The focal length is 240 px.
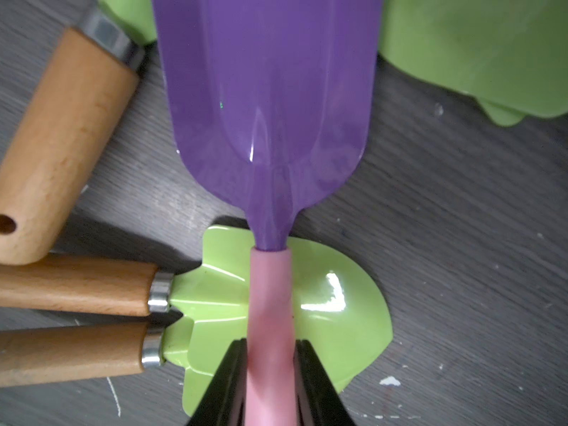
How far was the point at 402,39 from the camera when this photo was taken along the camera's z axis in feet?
0.256

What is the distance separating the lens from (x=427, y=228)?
0.104 meters

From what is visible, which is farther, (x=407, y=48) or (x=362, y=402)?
(x=362, y=402)

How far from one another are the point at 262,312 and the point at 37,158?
0.087 m

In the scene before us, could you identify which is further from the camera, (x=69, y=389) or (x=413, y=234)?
(x=69, y=389)

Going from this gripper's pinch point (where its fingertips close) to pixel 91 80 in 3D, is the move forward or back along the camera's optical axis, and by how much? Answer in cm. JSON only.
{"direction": "back", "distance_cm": 2.2}

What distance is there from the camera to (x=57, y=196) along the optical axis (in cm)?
7.9

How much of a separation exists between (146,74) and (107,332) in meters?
0.111

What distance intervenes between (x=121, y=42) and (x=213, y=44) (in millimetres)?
30

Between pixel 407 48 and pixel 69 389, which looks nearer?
pixel 407 48

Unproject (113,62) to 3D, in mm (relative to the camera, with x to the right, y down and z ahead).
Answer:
(-54, -45, 74)

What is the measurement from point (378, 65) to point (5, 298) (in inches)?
6.52

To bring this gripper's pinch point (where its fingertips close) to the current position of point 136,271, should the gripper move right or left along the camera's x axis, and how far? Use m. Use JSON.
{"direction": "left", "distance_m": 0.063}

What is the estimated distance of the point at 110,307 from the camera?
99mm

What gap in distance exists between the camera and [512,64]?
7.5 centimetres

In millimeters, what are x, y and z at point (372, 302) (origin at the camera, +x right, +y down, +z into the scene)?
(40, 38, 109)

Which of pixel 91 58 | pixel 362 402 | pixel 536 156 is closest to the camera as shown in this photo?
pixel 91 58

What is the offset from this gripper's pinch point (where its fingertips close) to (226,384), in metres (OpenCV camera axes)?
(-0.014, -0.005, -0.027)

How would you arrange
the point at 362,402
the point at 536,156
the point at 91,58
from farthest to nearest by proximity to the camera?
the point at 362,402
the point at 536,156
the point at 91,58

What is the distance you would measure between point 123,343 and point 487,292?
172mm

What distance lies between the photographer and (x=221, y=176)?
89mm

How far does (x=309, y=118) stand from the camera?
0.084m

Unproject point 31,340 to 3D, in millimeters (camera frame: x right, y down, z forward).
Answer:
(-117, 55, 105)

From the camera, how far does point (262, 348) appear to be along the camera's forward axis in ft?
0.266

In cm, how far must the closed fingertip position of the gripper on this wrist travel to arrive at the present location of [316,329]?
2.7

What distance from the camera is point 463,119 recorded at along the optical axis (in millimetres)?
91

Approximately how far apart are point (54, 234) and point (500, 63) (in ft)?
0.523
